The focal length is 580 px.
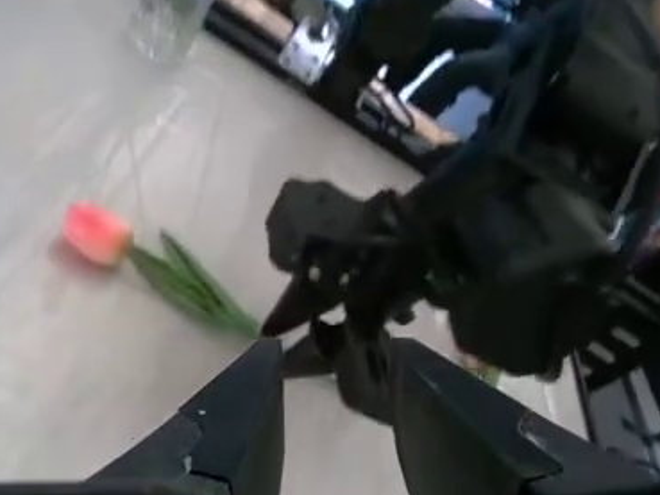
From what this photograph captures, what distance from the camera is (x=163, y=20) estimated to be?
0.56 metres

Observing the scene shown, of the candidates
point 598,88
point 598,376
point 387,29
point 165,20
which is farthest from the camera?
point 598,376

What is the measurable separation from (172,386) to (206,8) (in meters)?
0.39

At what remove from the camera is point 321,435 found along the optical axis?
38.9 cm

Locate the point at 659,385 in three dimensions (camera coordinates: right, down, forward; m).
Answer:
(1.438, 0.607, 2.633)

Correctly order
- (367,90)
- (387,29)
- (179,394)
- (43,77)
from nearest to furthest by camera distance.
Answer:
(179,394) < (43,77) < (387,29) < (367,90)

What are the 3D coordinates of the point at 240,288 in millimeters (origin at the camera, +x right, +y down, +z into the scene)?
(-68, 31, 435)

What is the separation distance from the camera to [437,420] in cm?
8.0

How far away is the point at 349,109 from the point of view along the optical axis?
71.9cm

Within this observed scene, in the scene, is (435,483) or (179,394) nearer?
(435,483)

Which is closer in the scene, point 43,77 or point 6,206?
point 6,206

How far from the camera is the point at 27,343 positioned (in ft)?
1.02

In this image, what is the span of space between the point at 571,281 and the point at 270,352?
18.0cm

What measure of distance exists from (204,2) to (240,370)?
55.1 centimetres

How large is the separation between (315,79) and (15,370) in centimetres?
51.3

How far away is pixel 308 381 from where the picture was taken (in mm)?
414

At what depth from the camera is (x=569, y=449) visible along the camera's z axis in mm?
66

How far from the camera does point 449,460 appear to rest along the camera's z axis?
0.251 feet

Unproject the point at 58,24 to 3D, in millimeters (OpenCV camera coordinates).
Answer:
(-252, -207, 521)

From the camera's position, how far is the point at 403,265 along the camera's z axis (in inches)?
12.08

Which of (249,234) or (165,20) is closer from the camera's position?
(249,234)

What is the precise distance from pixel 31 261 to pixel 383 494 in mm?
275
